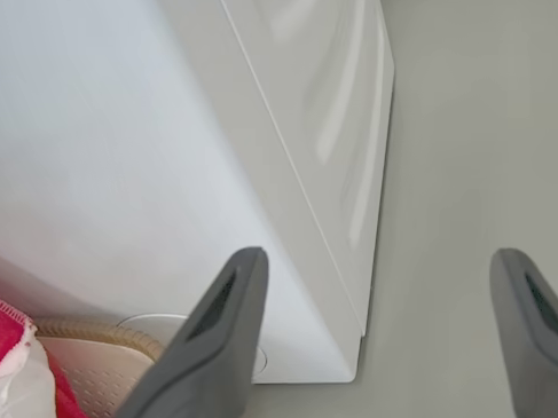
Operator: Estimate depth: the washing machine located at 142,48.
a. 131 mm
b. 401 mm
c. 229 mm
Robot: c. 229 mm
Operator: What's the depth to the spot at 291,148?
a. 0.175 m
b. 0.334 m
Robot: b. 0.334 m
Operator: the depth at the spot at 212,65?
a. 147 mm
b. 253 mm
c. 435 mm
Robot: b. 253 mm
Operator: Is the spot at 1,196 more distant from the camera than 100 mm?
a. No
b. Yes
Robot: b. Yes
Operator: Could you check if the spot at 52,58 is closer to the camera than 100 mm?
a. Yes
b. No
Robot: b. No
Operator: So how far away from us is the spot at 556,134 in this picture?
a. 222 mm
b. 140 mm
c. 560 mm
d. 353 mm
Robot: c. 560 mm
